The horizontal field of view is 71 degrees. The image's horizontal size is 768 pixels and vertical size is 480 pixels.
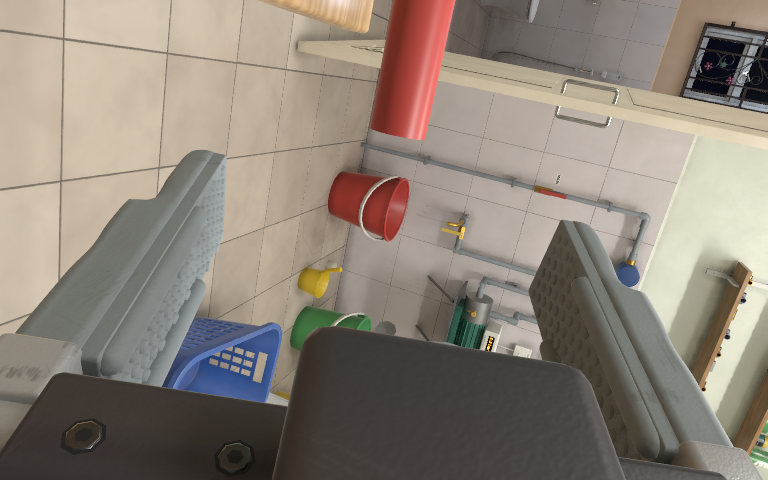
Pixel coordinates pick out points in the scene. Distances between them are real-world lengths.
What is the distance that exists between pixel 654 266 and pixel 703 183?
0.427m

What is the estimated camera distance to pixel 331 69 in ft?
7.377

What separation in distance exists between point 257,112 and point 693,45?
414.3 cm

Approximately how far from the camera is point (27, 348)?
81 millimetres

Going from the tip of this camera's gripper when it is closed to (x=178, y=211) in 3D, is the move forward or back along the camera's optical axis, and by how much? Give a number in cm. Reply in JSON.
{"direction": "back", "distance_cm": 3.8}

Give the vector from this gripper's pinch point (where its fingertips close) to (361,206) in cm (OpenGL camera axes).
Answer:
(-10.6, 15.2, -234.6)

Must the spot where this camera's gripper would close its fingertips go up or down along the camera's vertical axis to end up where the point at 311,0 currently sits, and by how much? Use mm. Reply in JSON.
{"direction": "up", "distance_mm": 179}

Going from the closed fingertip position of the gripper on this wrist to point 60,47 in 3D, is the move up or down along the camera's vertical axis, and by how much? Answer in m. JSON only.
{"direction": "up", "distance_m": 0.388}

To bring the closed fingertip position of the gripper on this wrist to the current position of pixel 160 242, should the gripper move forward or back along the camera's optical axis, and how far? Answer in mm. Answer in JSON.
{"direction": "back", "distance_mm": 48}

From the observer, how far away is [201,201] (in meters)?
0.129

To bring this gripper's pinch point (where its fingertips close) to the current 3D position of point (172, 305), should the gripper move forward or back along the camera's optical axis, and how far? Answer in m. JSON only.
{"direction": "back", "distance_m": 0.039}

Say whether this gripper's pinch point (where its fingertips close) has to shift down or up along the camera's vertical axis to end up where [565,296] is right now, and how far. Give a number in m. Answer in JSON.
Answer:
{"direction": "down", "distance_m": 0.019}

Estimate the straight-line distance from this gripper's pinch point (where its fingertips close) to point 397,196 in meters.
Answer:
2.604

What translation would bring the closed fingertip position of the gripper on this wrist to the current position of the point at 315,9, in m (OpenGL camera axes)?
(-0.055, 0.176, -0.261)

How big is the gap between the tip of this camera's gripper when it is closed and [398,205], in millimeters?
2616

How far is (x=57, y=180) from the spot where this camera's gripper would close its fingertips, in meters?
1.250

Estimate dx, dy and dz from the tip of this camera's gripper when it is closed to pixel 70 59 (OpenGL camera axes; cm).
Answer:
(-65.6, 37.3, -96.4)

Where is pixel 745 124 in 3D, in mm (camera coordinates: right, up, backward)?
(1134, 362, -1686)

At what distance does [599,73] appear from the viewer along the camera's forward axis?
15.462 ft

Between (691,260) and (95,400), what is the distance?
9.203 ft
